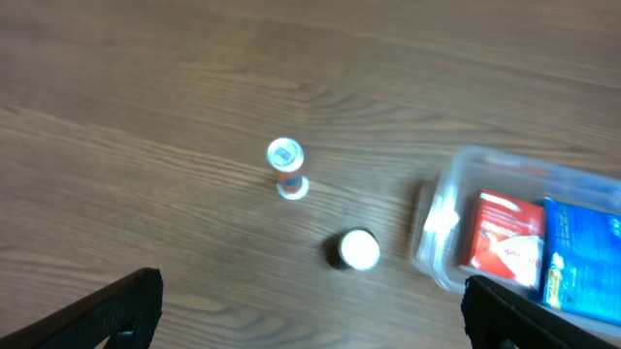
What's the grasp width for the red box?
about 7.6 cm
To pick up the white cap @ (359, 246), how wide is it across?
about 3.3 cm
Of the two, the white cap @ (359, 246) and the red box, which one is farther back?
the red box
what is distance between the red box @ (507, 238) and the white cap @ (359, 246)
about 18.9 cm
